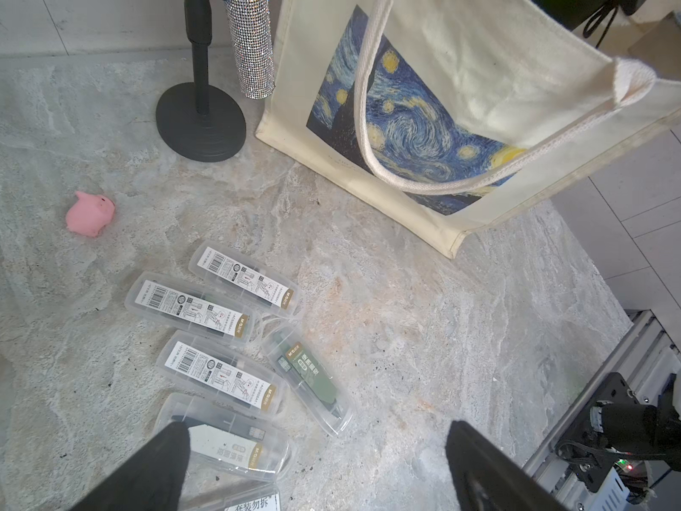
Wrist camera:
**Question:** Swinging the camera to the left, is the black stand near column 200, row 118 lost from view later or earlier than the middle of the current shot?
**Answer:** later

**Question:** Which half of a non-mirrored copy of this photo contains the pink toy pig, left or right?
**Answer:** left

